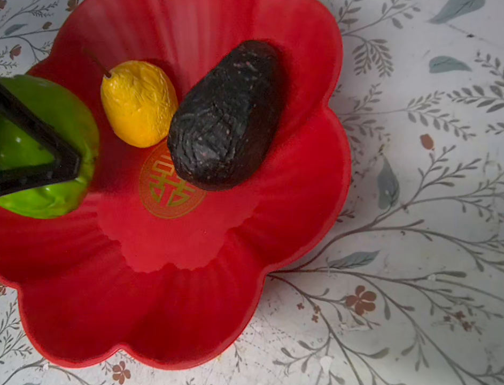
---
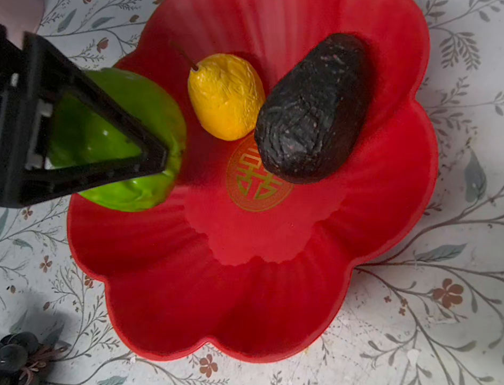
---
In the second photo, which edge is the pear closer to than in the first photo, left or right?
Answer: right
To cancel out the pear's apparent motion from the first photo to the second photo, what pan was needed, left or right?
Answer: right
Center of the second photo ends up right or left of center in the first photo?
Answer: left
